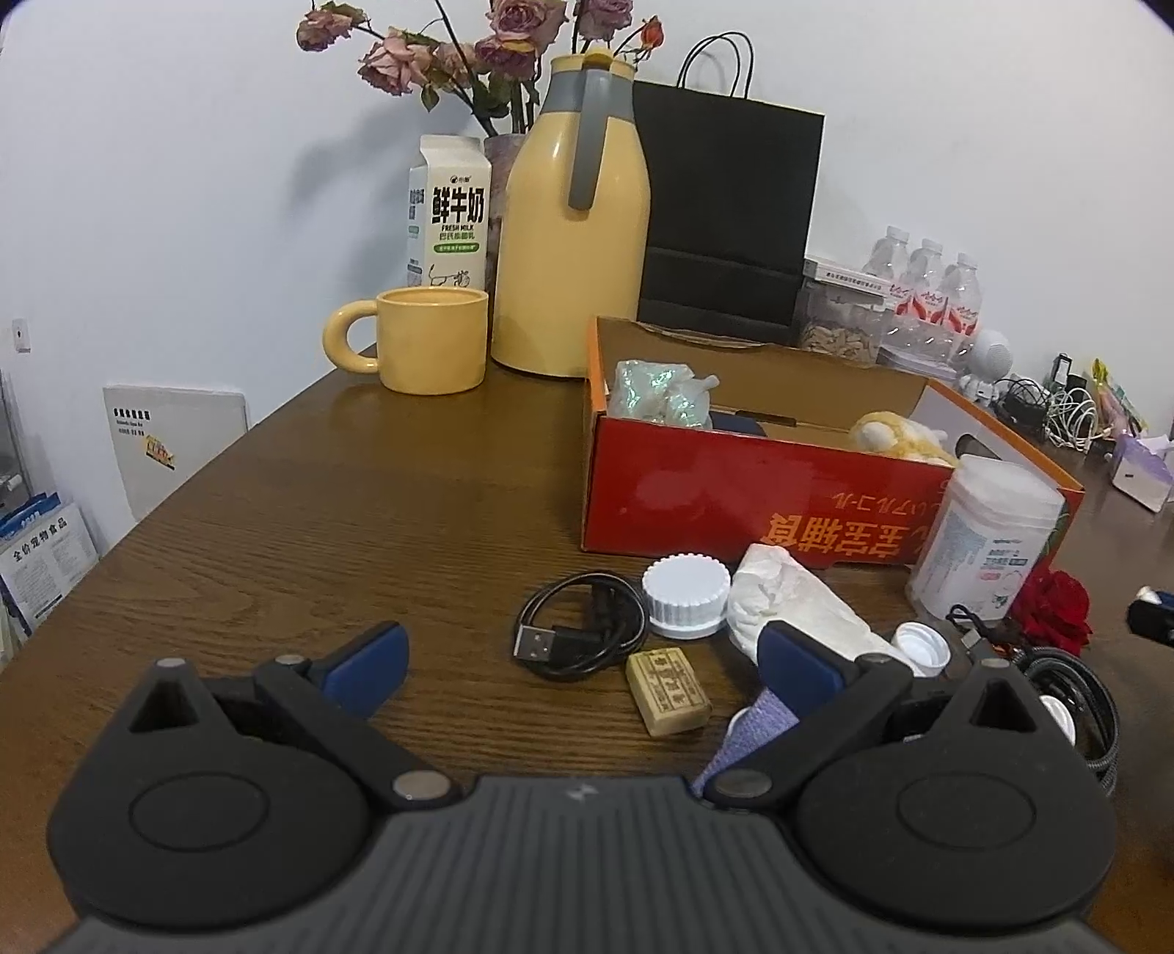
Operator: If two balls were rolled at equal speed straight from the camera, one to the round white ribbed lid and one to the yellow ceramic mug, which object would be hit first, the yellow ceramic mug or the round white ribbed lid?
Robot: The round white ribbed lid
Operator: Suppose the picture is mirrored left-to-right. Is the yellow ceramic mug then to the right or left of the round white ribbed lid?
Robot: Right
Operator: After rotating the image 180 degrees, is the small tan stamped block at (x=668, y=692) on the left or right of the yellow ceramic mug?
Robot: Left
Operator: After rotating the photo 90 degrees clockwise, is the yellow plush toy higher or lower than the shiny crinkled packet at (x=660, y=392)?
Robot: Lower
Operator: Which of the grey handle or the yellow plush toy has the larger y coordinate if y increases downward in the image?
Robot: The yellow plush toy
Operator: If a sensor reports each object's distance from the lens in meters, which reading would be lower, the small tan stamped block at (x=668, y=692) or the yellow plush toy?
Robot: The small tan stamped block
